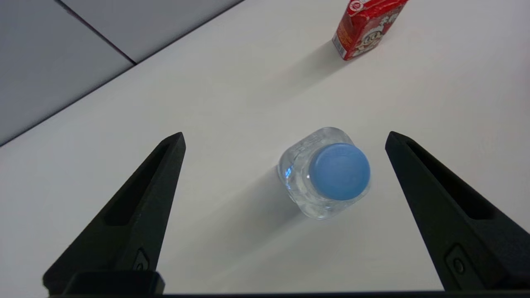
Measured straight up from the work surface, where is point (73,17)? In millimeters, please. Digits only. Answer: 106
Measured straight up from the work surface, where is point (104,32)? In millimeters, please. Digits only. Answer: 74
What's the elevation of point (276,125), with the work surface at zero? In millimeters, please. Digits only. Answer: 0
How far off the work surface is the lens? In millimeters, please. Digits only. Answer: 322
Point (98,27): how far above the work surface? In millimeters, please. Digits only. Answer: 83
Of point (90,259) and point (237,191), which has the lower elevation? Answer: point (237,191)
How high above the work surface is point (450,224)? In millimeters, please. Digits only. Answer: 239
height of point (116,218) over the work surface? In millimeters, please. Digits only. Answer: 244
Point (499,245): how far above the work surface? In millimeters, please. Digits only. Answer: 252
